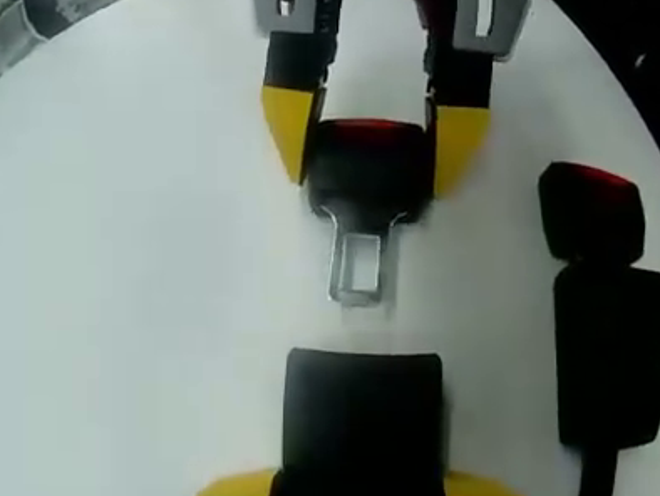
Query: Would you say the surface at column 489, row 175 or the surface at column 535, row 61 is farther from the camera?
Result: Looks like the surface at column 535, row 61.
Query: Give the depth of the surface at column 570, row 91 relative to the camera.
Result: The depth is 20.0 cm.
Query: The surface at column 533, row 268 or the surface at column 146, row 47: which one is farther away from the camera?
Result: My answer is the surface at column 146, row 47.
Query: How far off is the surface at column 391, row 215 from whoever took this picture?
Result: Depth: 14.3 cm.
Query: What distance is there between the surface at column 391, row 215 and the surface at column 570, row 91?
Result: Around 19.2 cm, point to point.
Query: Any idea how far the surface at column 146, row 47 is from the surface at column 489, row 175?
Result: roughly 31.2 cm
